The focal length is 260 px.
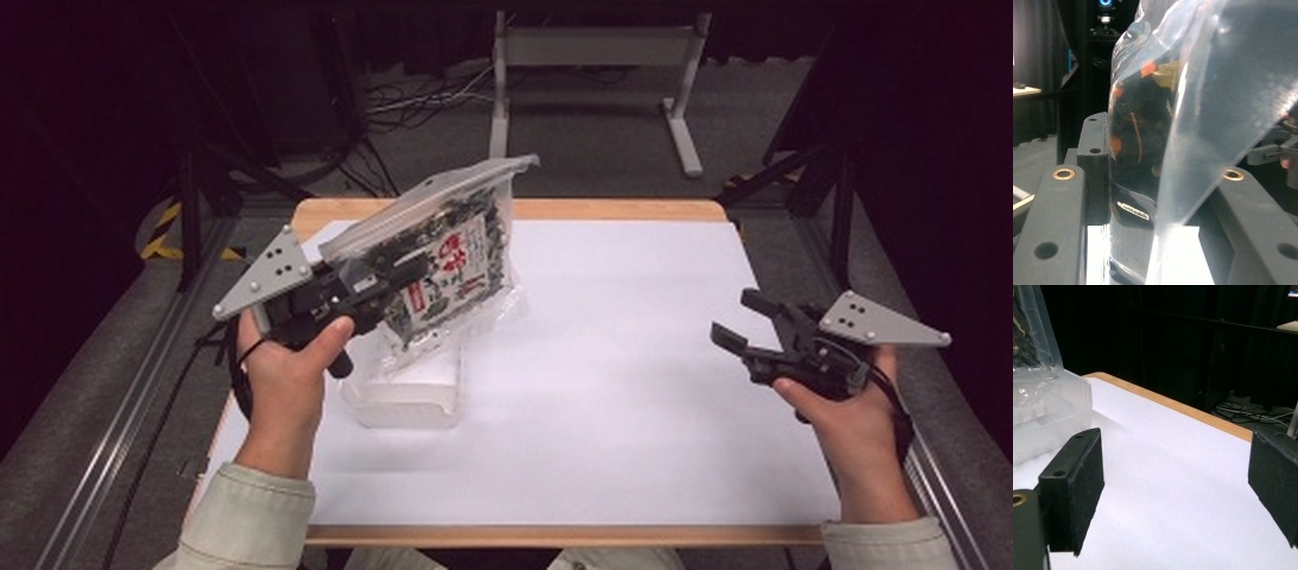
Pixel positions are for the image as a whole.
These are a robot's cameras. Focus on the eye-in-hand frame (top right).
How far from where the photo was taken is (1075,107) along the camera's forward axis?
1510mm

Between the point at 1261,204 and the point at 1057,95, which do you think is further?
the point at 1057,95

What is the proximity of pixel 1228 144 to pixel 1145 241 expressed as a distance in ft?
0.13

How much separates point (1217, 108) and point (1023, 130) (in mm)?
2542

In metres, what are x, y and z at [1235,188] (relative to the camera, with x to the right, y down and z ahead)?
(0.021, 0.013, 0.075)

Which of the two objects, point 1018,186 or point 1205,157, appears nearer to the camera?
point 1205,157

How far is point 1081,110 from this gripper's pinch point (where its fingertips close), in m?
1.47

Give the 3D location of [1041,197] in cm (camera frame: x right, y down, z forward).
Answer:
(-3.0, 1.5, 6.4)

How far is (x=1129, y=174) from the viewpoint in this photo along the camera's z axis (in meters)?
0.08

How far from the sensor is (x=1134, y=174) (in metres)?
0.08

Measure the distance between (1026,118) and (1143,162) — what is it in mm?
2519

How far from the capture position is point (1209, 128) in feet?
0.22

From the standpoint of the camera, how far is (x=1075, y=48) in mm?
1391

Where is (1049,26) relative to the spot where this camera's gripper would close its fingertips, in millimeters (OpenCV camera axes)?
(-965, -1067, 2143)

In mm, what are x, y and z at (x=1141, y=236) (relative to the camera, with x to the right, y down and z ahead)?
(-5, 30, 81)

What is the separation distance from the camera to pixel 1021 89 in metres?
1.37

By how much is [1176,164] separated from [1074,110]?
154.2 centimetres

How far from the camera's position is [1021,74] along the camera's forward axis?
2148 millimetres

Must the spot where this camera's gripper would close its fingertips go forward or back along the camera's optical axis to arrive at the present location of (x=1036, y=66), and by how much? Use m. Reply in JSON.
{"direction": "forward", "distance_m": 2.144}

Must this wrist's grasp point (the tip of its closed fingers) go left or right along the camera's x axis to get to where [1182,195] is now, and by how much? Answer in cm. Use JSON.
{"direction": "right", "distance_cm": 1.9}

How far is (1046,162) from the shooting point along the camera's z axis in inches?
81.29

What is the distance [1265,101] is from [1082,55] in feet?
4.88

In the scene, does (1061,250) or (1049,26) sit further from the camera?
(1049,26)

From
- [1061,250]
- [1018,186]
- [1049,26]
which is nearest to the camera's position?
[1061,250]

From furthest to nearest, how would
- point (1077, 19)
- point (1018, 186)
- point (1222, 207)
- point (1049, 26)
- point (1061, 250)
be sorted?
point (1049, 26) > point (1018, 186) > point (1077, 19) > point (1222, 207) > point (1061, 250)

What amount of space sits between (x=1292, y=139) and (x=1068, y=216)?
1.344 ft

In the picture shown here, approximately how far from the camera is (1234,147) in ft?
0.22
